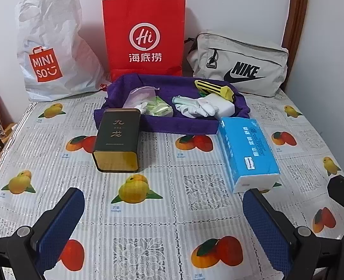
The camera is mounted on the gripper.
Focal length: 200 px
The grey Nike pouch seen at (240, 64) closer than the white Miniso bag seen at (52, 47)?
no
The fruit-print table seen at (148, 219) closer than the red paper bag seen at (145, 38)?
yes
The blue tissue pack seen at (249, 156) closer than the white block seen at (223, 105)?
yes
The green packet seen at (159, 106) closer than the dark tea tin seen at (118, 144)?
no
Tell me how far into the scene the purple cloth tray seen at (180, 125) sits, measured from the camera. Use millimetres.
Around 432 mm.
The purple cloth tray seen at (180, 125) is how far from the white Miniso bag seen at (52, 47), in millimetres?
I get 370 mm.
